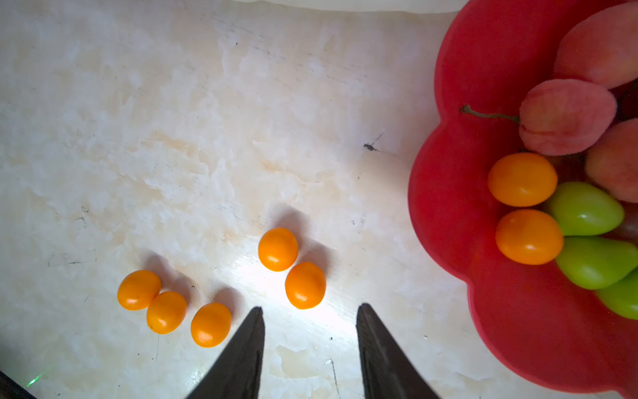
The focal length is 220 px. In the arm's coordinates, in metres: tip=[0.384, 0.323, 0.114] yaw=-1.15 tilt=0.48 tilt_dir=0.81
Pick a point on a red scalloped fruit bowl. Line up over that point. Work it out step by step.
Red scalloped fruit bowl: at (546, 326)
Where the gripper would land: (331, 249)
Gap right in the picture ≈ 0.136 m
Gap up in the picture ≈ -0.030 m
Picture right, in the arm's axes = (cos(yaw), sin(yaw)) = (cos(-1.15), sin(-1.15)) = (0.408, -0.913)
Picture up, in the arm's axes = (-sin(yaw), cos(yaw)) = (0.913, 0.408)
Move = gap right · picture right + gap up · picture up = 0.136 · (0.408, -0.913) + (-0.030) · (0.913, 0.408) = (0.028, -0.136) m
Goal = tip + move = (0.384, 0.323) + (0.028, -0.136) = (0.412, 0.187) m
Length of the move = √(0.028² + (-0.136)²) = 0.139 m
Lined up before moving (within 0.02 m)? 0.139 ≥ 0.02, so no
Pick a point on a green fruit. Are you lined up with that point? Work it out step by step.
Green fruit: at (570, 200)
Where the gripper would land: (331, 249)
Gap right in the picture ≈ 0.149 m
Gap up in the picture ≈ 0.043 m
Picture right, in the arm's axes = (cos(yaw), sin(yaw)) = (cos(-1.15), sin(-1.15)) = (0.408, -0.913)
Picture up, in the arm's axes = (-sin(yaw), cos(yaw)) = (0.913, 0.408)
Move = gap right · picture right + gap up · picture up = 0.149 · (0.408, -0.913) + 0.043 · (0.913, 0.408) = (0.100, -0.118) m
Goal = tip + move = (0.384, 0.323) + (0.100, -0.118) = (0.484, 0.205) m
Length of the move = √(0.100² + (-0.118)²) = 0.155 m
Lined up (within 0.02 m)? 0.155 ≥ 0.02, so no
